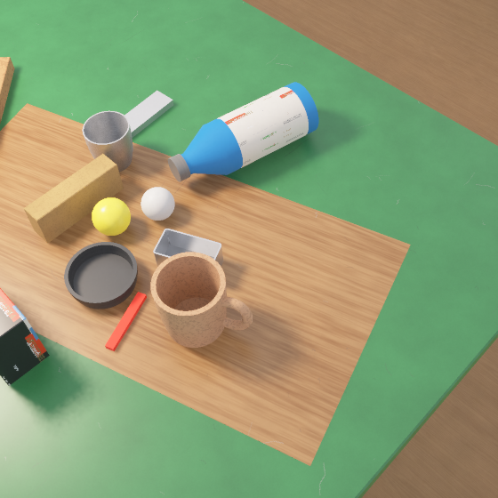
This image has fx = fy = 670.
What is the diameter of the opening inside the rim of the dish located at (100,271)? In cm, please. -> 6.9
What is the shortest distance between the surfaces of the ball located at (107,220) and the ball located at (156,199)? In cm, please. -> 1.4
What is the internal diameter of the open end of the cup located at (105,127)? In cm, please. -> 5.2
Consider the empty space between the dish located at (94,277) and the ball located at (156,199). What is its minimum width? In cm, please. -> 4.8
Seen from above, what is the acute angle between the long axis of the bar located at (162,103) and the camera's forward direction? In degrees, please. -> 43
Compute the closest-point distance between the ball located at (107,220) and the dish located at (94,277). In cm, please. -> 1.1
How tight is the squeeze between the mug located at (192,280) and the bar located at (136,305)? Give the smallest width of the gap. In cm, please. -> 2.9
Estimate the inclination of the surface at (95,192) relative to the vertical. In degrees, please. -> 0
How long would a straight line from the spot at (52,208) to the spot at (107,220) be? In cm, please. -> 6.2
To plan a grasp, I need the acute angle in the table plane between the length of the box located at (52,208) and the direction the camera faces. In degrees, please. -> 47
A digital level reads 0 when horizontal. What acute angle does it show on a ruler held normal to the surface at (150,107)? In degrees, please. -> 90
